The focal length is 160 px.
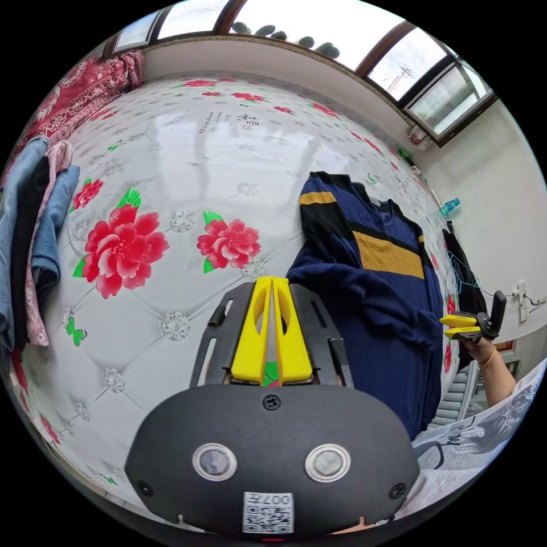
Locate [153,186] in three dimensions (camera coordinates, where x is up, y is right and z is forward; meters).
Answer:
(0.157, -0.209, 0.197)

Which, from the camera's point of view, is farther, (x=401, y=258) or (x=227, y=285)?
(x=401, y=258)

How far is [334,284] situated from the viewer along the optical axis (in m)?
0.218

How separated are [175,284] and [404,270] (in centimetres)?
48.5

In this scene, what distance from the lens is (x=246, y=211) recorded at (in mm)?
236

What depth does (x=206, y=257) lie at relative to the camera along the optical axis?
0.197 m

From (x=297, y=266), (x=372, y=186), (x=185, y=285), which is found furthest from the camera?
(x=372, y=186)

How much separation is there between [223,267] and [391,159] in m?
1.321

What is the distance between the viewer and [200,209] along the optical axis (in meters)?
0.213

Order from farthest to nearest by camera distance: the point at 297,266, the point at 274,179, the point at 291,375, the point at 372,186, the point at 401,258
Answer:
the point at 372,186 → the point at 401,258 → the point at 274,179 → the point at 297,266 → the point at 291,375

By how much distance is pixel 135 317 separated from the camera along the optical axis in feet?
0.481

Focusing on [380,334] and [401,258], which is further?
[401,258]

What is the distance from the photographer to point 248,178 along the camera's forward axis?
0.851 feet

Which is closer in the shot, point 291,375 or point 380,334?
point 291,375

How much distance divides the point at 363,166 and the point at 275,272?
584 mm

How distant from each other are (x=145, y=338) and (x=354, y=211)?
43.9cm

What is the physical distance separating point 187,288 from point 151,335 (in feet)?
0.244

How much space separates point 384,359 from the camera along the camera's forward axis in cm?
23.6

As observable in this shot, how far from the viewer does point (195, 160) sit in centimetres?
23.7

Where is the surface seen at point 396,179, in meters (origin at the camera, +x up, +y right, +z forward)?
(0.518, 0.627, 0.599)

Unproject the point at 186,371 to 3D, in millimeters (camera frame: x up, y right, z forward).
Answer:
(-109, -105, 150)

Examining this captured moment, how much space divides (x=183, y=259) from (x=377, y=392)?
0.386 m

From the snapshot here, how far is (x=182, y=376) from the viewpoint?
14.7 cm
